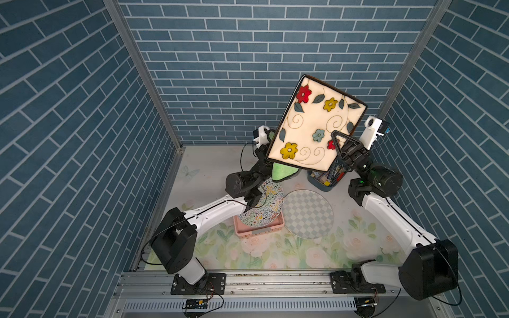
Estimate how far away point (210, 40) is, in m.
0.81
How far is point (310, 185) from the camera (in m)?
1.04
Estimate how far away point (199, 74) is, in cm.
92.2
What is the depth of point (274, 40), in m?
0.81
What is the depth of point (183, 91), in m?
0.99
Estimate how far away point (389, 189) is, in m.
0.50
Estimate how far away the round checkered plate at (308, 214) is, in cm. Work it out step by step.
Edges: (308, 189), (308, 239)
Real size ≈ 24.9 cm
Apparent size = 239 − 189 = 50 px
Focal length ≈ 200 px
Distance = focal length × real size / apparent size = 200 × 24.9 / 50 = 99.6 cm
